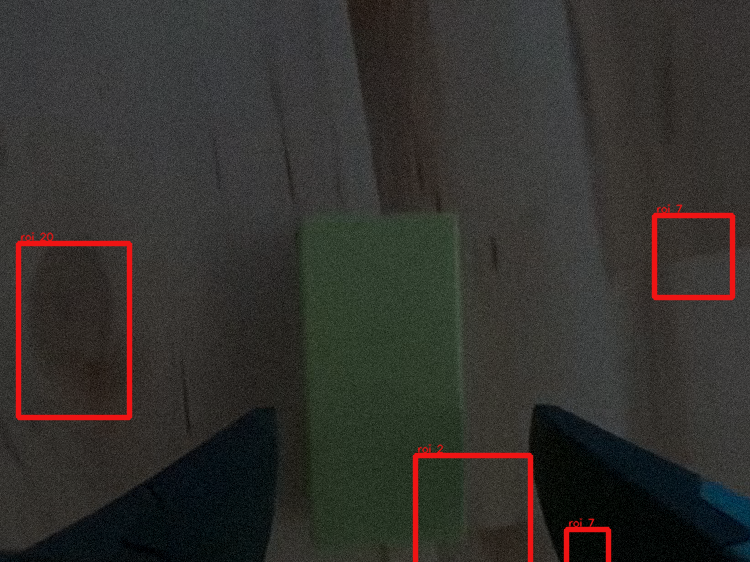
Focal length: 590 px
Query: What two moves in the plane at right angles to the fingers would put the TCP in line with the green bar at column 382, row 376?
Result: You point straight at the green bar at column 382, row 376 after moving 0.5 centimetres left and 0.9 centimetres up.
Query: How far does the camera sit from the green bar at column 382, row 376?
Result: The z-distance from the camera to the green bar at column 382, row 376 is 10.9 centimetres.
